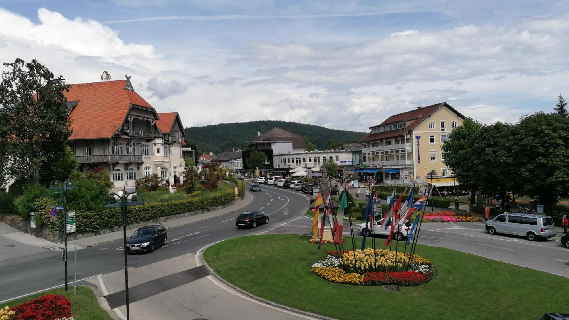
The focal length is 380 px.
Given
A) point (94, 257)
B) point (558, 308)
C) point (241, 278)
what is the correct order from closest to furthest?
point (558, 308) → point (241, 278) → point (94, 257)

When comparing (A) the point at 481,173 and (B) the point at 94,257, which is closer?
(B) the point at 94,257

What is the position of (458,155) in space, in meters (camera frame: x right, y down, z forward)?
(20.87, -0.51, 45.69)

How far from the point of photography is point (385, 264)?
1714cm

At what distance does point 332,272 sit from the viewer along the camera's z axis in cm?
1700

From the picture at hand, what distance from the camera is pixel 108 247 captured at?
26.1 meters

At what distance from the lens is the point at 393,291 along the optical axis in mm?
15109

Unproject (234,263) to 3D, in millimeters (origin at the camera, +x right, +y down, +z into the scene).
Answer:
(-2619, 5356, 19781)

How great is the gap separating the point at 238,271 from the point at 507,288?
11569 millimetres

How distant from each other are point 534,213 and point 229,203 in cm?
3378

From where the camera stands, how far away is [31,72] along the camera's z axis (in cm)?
3225

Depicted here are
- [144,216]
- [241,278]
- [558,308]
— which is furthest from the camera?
[144,216]

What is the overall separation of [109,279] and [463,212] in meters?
35.1

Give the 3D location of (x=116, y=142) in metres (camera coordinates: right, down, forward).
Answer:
(-20.18, -2.15, 45.81)

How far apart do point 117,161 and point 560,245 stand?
43092 millimetres

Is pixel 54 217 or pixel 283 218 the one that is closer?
pixel 54 217

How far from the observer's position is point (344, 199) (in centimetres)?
1614

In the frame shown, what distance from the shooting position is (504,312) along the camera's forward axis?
12.8 m

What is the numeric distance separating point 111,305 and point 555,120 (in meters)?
36.5

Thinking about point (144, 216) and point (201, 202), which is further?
point (201, 202)

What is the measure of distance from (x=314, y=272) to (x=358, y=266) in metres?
2.08

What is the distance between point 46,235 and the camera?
96.7 feet

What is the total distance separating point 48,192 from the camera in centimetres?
3094
